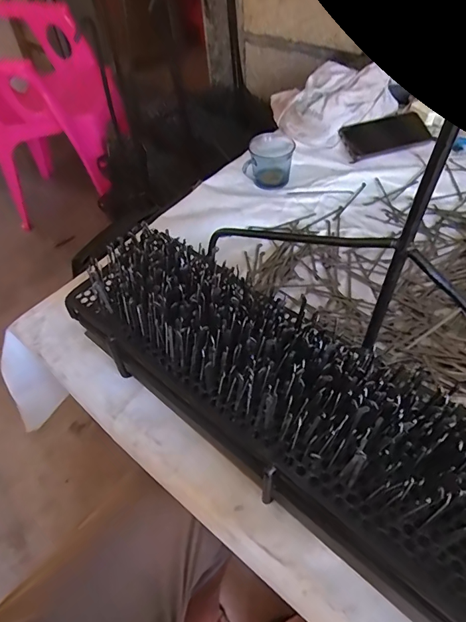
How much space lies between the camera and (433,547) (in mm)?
293

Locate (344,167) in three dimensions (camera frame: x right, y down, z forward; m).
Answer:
(0.200, -0.257, 0.750)

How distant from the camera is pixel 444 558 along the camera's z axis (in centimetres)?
28.9

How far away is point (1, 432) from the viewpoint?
1.134 m

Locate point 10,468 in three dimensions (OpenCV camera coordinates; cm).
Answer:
(-55.6, 39.3, 104.6)

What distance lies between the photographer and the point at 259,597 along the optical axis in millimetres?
812

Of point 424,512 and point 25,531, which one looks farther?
point 25,531

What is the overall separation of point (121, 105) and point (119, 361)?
916 mm

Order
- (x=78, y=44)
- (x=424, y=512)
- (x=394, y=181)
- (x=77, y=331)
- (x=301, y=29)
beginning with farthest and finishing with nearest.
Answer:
(x=78, y=44) → (x=301, y=29) → (x=394, y=181) → (x=77, y=331) → (x=424, y=512)

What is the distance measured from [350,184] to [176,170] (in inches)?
24.05

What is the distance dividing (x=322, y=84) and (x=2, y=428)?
1.160 meters

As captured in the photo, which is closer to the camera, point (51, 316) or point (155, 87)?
point (51, 316)

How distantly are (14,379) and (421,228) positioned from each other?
0.648m

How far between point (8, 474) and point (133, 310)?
87.2 centimetres

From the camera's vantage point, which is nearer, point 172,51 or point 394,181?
point 394,181

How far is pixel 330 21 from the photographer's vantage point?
46.06 inches

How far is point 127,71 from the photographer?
1082 millimetres

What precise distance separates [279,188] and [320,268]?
0.698 ft

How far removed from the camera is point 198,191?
724mm

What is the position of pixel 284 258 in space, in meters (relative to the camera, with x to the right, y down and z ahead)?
(0.075, -0.076, 0.610)

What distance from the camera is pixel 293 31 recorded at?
4.211 ft

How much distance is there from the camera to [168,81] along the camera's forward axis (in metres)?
1.190

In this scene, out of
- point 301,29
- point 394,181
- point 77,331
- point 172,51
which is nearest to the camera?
point 77,331
